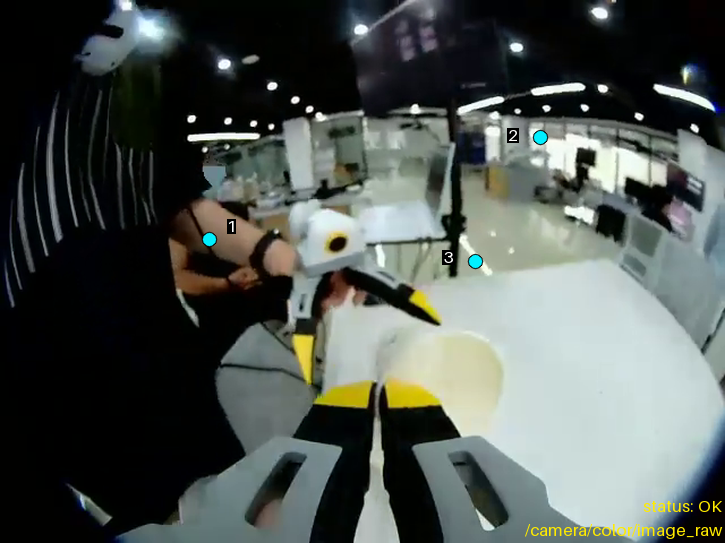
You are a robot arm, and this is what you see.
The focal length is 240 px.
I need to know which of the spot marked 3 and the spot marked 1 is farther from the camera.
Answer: The spot marked 3
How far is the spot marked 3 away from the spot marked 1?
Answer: 8.7 feet
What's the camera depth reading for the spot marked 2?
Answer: 11.6 feet
